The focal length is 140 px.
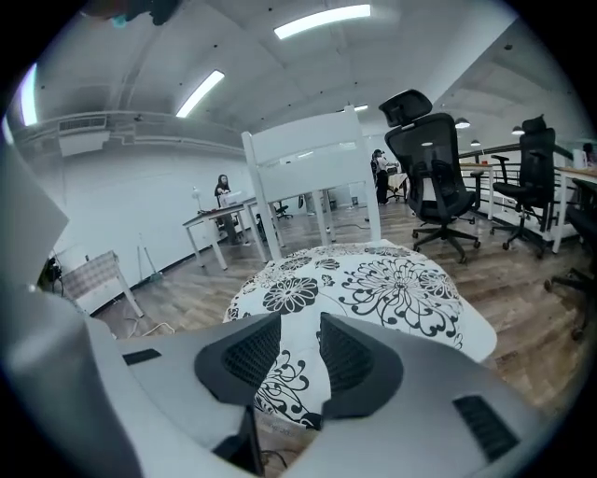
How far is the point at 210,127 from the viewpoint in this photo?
10.020 feet

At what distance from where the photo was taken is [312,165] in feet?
1.196

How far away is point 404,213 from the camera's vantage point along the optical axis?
222.4 cm

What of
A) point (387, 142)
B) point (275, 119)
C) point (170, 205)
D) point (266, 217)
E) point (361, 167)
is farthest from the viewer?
point (275, 119)

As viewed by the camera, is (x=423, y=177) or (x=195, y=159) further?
(x=195, y=159)

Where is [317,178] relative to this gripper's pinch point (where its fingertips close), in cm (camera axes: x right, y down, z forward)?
(6.0, -23.0, 26.5)

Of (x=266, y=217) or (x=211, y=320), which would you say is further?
(x=211, y=320)

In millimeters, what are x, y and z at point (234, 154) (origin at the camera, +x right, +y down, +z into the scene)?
(-2232, -3052, 4187)

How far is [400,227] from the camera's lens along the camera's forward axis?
1.612 m

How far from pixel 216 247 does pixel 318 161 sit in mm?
1777

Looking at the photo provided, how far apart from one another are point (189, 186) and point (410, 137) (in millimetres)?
4277

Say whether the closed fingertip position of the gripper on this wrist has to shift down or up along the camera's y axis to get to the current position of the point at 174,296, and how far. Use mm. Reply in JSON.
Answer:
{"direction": "down", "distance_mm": 564}

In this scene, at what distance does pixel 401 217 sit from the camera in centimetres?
198.4

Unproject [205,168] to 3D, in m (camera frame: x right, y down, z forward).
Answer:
(-2.648, -2.094, 3.304)

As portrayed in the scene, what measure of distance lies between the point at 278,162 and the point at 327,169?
0.480 feet

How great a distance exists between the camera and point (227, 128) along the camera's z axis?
2.857m

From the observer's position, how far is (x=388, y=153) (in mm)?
4001

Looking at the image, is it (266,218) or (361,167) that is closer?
(361,167)

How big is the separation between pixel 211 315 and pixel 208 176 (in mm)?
4003

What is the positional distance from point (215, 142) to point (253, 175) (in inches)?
165.96

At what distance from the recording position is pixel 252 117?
3.489 metres

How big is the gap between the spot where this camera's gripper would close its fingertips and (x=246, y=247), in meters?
2.627

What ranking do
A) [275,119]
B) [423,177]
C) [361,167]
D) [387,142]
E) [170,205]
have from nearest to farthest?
[361,167], [423,177], [387,142], [170,205], [275,119]

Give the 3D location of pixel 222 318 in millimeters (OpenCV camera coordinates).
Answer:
(-519, 525, 819)

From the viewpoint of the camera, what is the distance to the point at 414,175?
77.1 centimetres

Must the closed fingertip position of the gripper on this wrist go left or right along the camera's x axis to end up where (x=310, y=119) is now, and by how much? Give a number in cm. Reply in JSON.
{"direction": "right", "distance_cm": 4.0}

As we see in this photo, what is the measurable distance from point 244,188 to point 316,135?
500.3 centimetres
